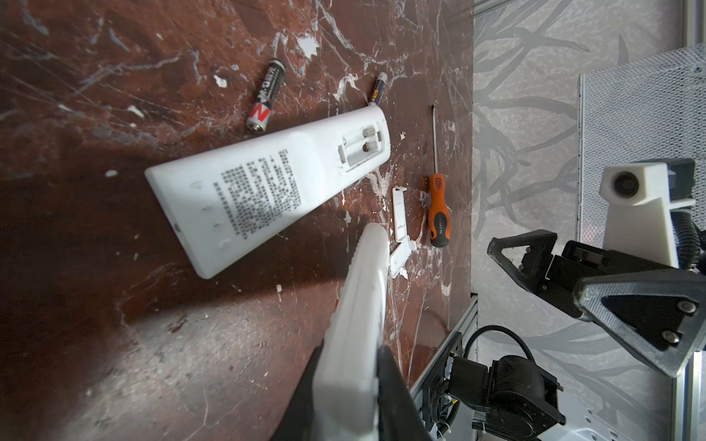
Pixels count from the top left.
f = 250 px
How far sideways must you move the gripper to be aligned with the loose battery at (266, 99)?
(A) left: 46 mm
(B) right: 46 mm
(A) left: 46 mm
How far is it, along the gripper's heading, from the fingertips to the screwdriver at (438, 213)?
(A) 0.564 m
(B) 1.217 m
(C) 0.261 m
(C) 0.261 m
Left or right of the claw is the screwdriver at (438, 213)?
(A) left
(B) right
(B) right
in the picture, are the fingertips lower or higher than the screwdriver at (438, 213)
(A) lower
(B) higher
(A) lower
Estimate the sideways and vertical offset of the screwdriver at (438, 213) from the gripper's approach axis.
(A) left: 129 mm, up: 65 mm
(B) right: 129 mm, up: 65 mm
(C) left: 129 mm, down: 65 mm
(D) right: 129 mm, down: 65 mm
(D) right: 129 mm, down: 65 mm
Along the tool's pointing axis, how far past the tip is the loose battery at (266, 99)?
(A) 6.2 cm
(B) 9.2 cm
(B) 9.2 cm
